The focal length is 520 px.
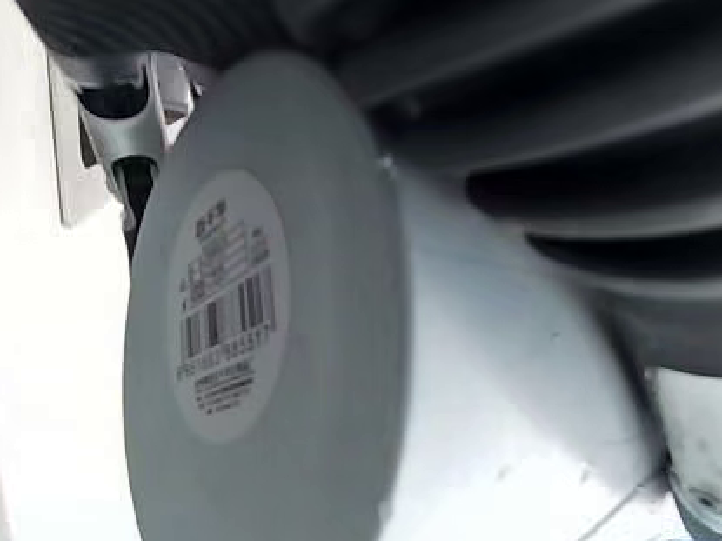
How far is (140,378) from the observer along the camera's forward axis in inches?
4.35

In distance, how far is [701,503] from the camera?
81mm

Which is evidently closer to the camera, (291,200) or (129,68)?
(291,200)

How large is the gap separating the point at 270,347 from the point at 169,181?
44mm

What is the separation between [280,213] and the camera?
0.250 ft

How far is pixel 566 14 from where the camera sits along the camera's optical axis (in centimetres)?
4.7

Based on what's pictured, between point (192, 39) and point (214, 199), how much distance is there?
0.024 metres

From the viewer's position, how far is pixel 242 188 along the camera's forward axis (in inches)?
3.27

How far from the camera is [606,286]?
6.5 centimetres

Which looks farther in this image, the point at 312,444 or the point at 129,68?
the point at 129,68

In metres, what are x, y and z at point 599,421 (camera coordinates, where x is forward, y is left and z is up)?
(0.075, -0.034, -0.022)

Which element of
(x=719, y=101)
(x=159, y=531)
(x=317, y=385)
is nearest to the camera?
(x=719, y=101)

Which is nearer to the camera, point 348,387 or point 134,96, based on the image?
point 348,387

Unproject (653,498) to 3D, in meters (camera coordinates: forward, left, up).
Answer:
(0.085, -0.048, -0.037)

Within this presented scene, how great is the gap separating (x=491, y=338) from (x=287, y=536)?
4.0 centimetres

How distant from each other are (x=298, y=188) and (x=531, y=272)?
0.109ft

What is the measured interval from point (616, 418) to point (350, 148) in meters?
0.054

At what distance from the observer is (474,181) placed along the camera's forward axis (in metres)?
0.064

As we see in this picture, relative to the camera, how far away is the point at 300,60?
72mm

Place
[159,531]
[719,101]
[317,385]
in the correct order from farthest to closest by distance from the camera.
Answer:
[159,531]
[317,385]
[719,101]

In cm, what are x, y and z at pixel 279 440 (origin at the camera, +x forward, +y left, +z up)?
(7.6, 1.2, -2.5)

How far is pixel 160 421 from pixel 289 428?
0.041 meters

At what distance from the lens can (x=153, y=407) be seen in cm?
10.5
